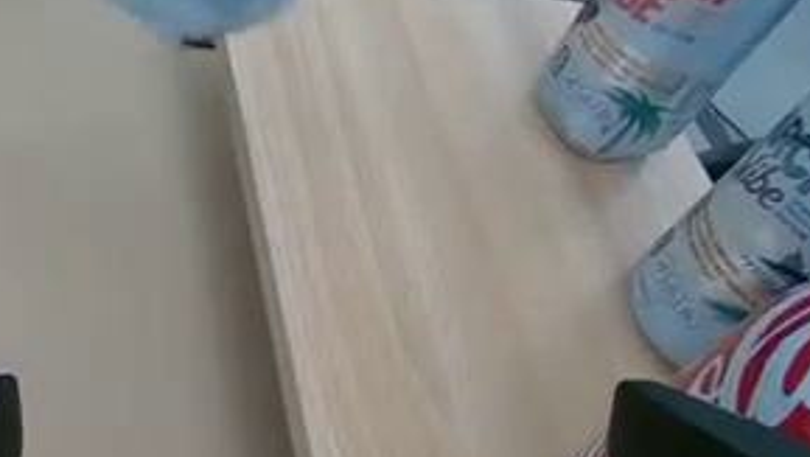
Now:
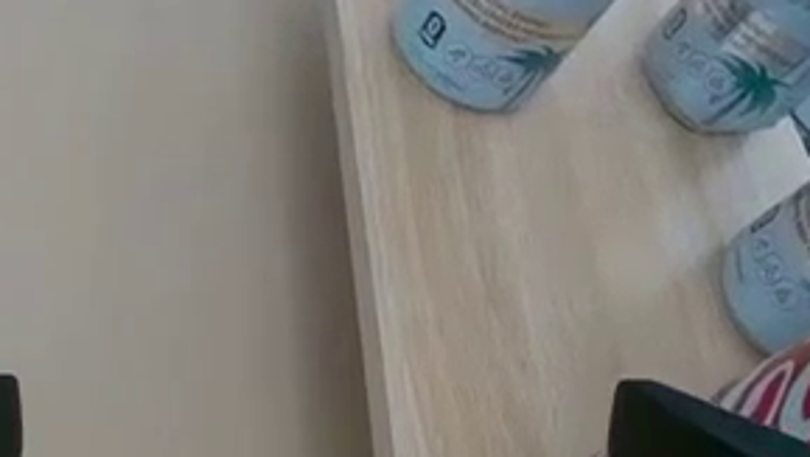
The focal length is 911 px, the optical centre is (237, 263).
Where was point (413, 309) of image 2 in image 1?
[331, 368]
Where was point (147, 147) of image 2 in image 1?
[62, 231]
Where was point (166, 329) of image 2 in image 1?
[95, 412]
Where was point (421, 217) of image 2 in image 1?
[332, 275]
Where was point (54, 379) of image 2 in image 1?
out of view
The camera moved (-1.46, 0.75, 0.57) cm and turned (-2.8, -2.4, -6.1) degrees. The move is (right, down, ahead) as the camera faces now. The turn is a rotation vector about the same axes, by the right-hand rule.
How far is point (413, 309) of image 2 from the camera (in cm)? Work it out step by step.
Same point in image 1: (331, 368)
Lens distortion: small
With the camera's turn undone = (331, 368) rotated by (2.8, 2.4, 6.1) degrees = (360, 335)
Parallax in x = 360 - 413 = -53 px
Pixels from centre = 360 - 237 = 123 px
Depth = (focal length * move right - pixels from centre * move ahead) / parallax = (911 * (-1.46) - 123 * 0.57) / (-53) = (-1330.06 - 70.11) / (-53) = -1400.17 / (-53) = 26.4 cm
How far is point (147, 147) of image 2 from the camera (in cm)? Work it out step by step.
Same point in image 1: (62, 231)
Lens distortion: small
With the camera's turn undone = (62, 231) rotated by (2.8, 2.4, 6.1) degrees = (107, 170)
Parallax in x = 107 - 147 = -40 px
Pixels from centre = 107 - 237 = -130 px
Depth = (focal length * move right - pixels from centre * move ahead) / parallax = (911 * (-1.46) - (-130) * 0.57) / (-40) = (-1330.06 - (-74.1)) / (-40) = -1255.96 / (-40) = 31.4 cm
